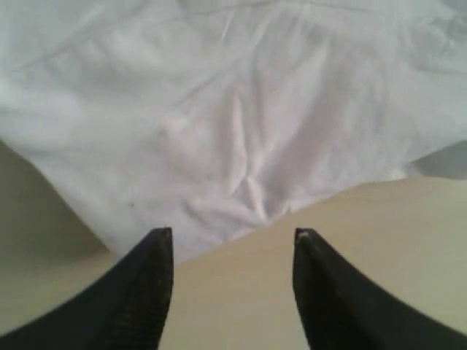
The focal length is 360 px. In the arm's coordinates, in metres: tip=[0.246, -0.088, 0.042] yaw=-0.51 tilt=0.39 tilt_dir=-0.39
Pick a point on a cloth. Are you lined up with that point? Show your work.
Cloth: at (205, 118)
Spot straight below the gripper: (191, 192)
Gap right in the image ≈ 0.008 m
Gap up in the image ≈ 0.035 m
Image right, in the arm's axes = (cos(yaw), sin(yaw)) = (cos(-0.51), sin(-0.51)) = (0.873, -0.488)
Image up, in the arm's axes = (-sin(yaw), cos(yaw)) = (0.488, 0.873)
Move = gap right × image right + gap up × image up = 0.008 × (0.873, -0.488) + 0.035 × (0.488, 0.873) = (0.024, 0.027) m
Goal = tip + move = (0.246, -0.088) + (0.024, 0.027) = (0.270, -0.061) m
Distance to move = √(0.024² + 0.027²) = 0.036 m
Lined up (within 0.02 m)? 0.036 ≥ 0.02, so no
